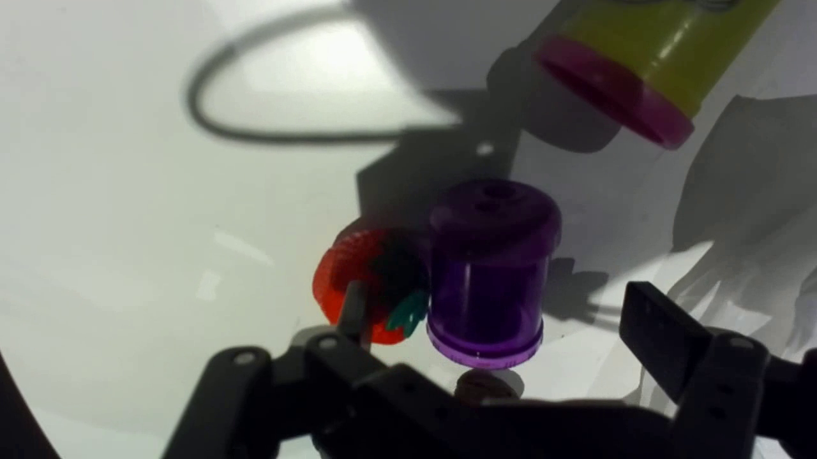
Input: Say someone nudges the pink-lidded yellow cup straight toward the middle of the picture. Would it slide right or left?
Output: Left
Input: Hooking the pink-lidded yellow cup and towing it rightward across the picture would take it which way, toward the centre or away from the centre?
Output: Away from the centre
